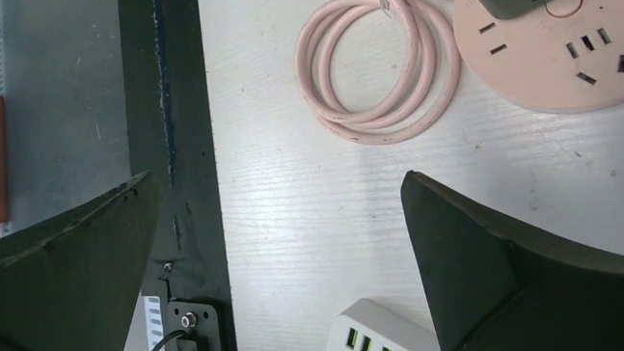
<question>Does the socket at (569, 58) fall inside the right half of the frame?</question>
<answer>yes</answer>
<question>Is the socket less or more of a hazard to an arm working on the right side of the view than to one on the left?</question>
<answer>more</answer>
